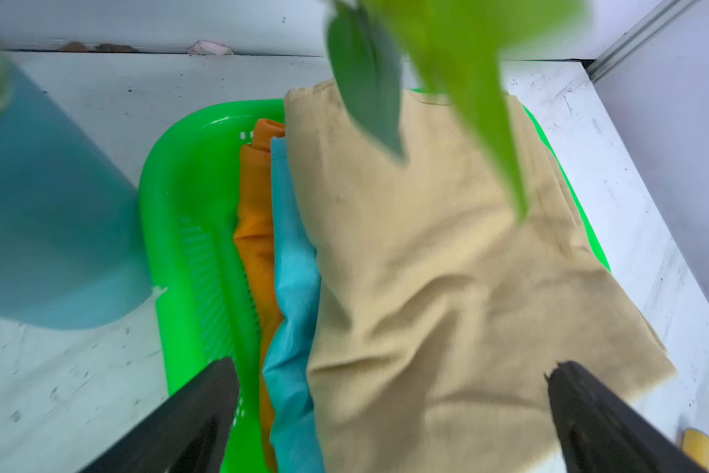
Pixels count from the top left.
With a tolerance of 30 mm, is the gripper pointed at the tan pants at (434, 285)? (Y/N)
N.

Moving forward 200 mm along where it's aimed, does the hand stay short of the tan pants at (434, 285)? (Y/N)
N.

does the tool need to go right to center on the orange pants at (255, 235)
(Y/N)
N.

How much reach is still needed along the approach axis to get level with the orange pants at (255, 235), in mm? Digits only.
176

